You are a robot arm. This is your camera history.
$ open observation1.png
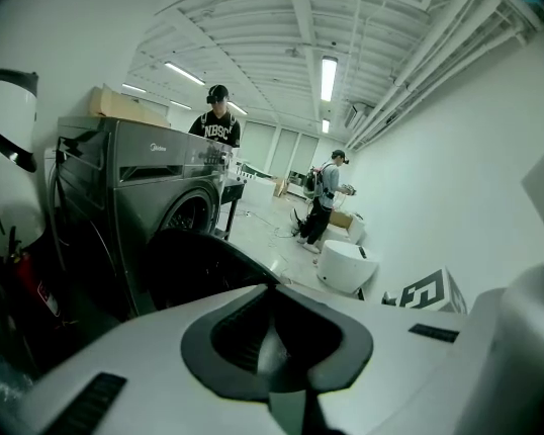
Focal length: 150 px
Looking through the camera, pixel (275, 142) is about 4.82 metres away.
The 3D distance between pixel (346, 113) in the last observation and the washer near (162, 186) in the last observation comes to 4.27 metres.
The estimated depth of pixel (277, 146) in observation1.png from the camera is 4.88 metres.
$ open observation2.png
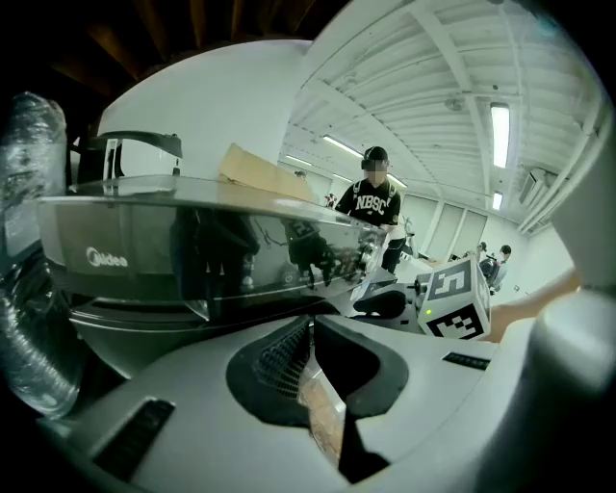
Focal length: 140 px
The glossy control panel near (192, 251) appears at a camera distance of 0.10 metres.
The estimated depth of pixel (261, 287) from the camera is 0.16 metres.
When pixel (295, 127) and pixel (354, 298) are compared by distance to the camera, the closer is pixel (354, 298).
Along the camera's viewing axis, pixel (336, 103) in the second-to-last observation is 2.79 metres out.
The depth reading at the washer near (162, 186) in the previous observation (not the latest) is 0.34 metres.
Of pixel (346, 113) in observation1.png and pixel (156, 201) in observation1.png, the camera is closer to pixel (156, 201) in observation1.png.
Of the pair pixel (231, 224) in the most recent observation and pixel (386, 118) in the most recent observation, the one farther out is pixel (386, 118) in the most recent observation.
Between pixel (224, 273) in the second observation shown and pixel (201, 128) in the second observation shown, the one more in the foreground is pixel (224, 273) in the second observation shown.
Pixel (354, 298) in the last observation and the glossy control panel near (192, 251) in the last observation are 0.34 metres apart.
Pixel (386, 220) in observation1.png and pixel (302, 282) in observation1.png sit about 1.36 metres from each other.
